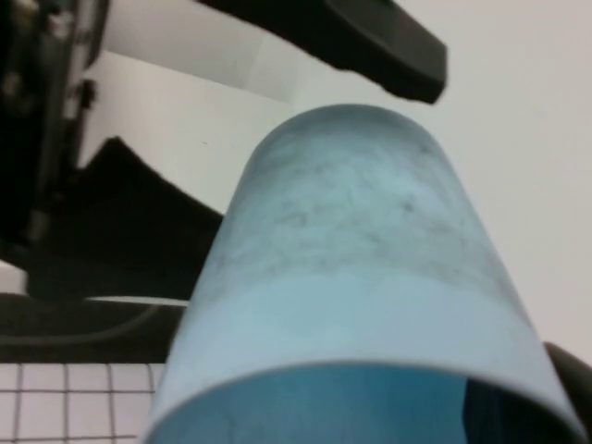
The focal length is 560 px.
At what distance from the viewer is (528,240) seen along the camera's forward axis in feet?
1.771

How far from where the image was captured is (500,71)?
0.578m

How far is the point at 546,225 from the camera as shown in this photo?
52.4 cm

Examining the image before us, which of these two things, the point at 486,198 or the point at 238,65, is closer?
the point at 486,198

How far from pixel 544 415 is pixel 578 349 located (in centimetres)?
46.6

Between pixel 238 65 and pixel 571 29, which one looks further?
pixel 238 65

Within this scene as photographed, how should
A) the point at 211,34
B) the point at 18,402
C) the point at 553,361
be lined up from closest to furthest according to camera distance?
1. the point at 553,361
2. the point at 18,402
3. the point at 211,34

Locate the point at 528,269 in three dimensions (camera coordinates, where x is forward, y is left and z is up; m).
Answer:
(0.537, -0.229, -0.039)

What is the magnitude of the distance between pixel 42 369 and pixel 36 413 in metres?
0.048

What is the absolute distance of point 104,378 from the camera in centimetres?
53.2

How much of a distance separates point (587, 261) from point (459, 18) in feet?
0.998

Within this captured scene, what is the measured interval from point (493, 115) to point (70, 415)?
499mm

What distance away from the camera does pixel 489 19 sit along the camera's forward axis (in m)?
0.592

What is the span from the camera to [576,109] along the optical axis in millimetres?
507

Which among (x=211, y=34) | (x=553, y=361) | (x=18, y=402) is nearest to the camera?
(x=553, y=361)

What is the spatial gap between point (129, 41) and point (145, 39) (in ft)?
0.072

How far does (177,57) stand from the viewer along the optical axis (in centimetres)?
82.4

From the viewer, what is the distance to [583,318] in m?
0.487

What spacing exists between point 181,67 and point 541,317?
1.961 ft

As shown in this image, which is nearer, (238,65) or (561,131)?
(561,131)

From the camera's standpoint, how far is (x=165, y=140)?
0.719m

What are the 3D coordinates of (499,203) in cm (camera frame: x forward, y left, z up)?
(57.2, -21.5, 2.5)

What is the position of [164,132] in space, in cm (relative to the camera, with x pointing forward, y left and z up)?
(73.0, 16.2, 12.5)
